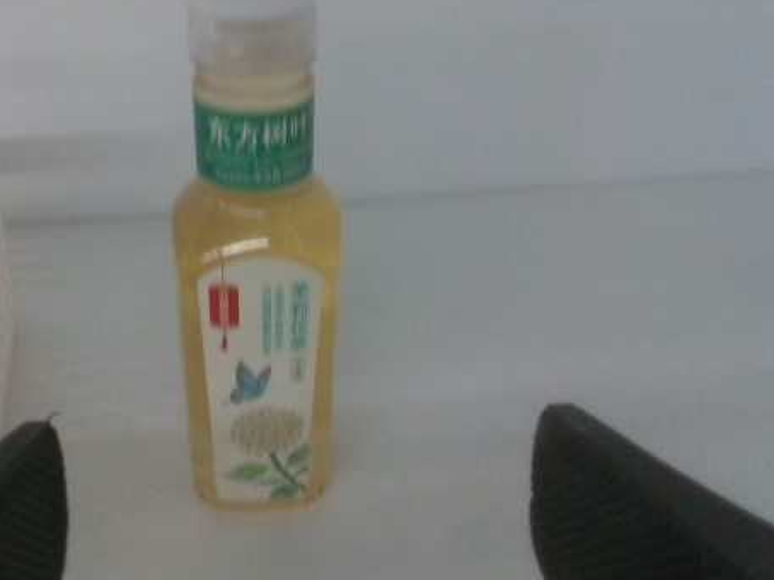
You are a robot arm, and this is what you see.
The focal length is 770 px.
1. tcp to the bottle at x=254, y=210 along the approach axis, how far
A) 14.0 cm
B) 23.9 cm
A
